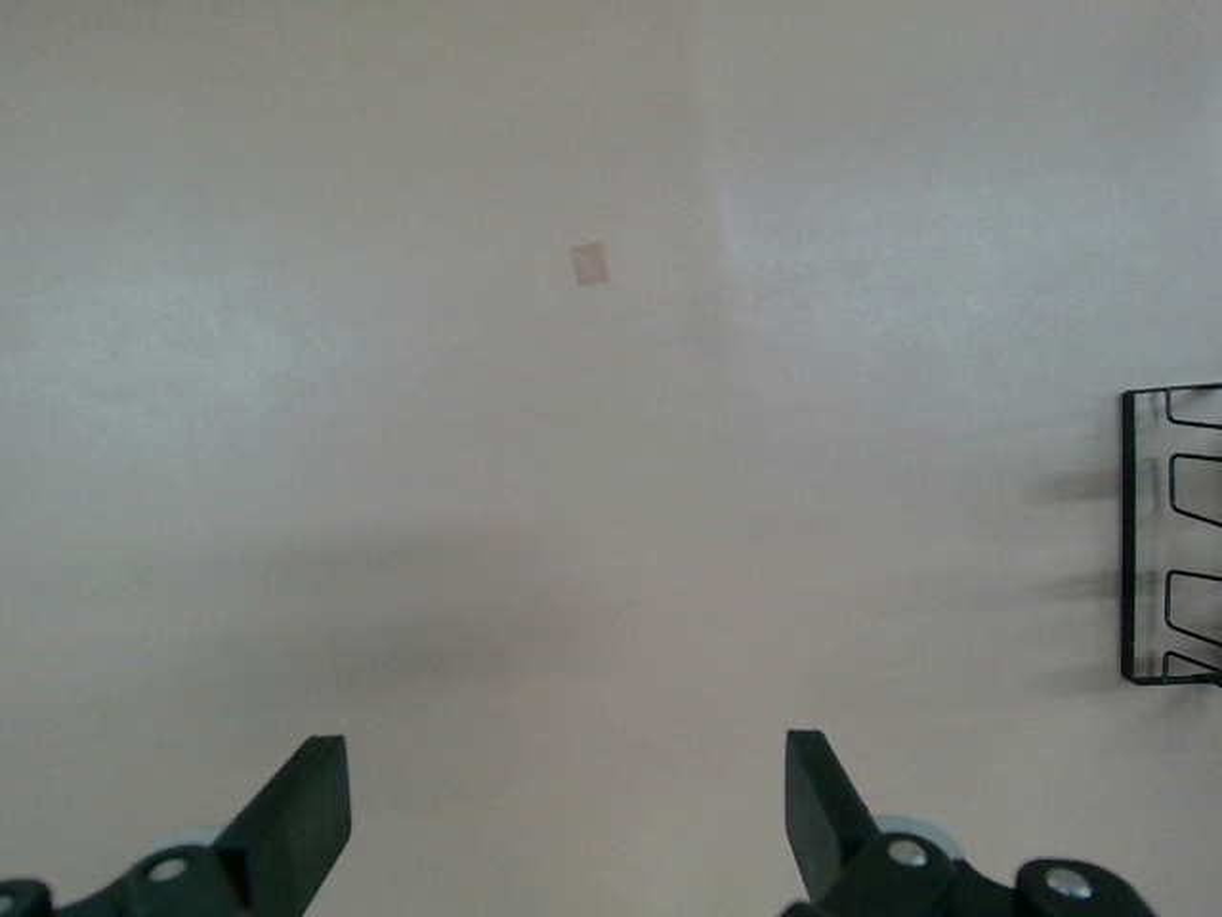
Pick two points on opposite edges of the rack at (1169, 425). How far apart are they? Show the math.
True span ≈ 22.8 cm
Edge pixels: (1171, 386), (1171, 682)
Span in pixels = 682 − 386 = 296 px
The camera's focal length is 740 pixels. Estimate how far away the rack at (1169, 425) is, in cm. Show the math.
Depth = focal length × true span / span in pixels = 740 × 22.8 / 296 = 57.0 cm
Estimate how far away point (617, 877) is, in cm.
60.1
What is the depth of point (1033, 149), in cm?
53.5
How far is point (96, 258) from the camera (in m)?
0.567
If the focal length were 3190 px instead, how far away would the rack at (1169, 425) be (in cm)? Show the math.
Depth = focal length × true span / span in pixels = 3190 × 22.8 / 296 = 245.7 cm
